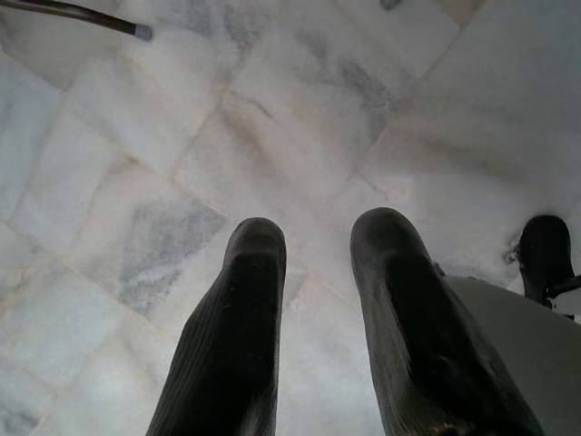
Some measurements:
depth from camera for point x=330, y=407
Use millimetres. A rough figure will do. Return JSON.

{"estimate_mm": 662}

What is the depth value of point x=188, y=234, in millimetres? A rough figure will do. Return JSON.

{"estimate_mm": 688}

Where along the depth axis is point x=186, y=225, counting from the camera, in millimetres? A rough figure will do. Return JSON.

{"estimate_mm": 687}

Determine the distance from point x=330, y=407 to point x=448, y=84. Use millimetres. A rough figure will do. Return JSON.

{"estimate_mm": 596}

